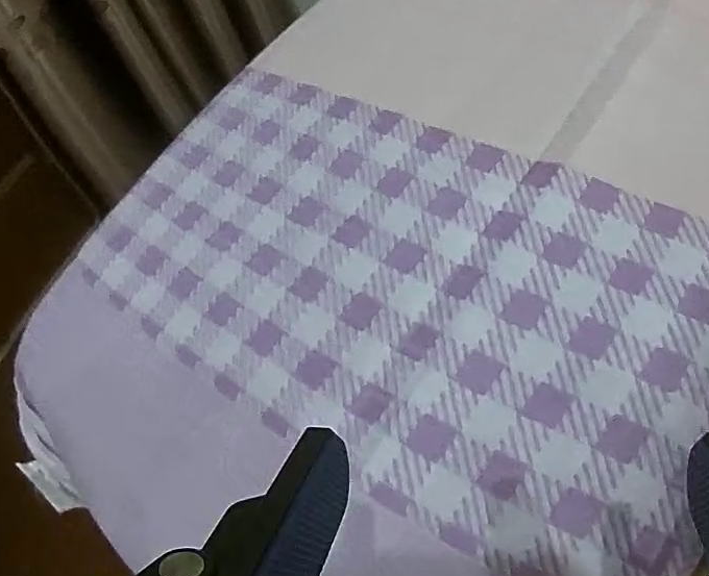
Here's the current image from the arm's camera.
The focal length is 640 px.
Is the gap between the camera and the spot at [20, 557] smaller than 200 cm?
yes
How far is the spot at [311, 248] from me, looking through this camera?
roughly 25.1 cm
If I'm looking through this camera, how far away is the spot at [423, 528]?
roughly 18.4 cm
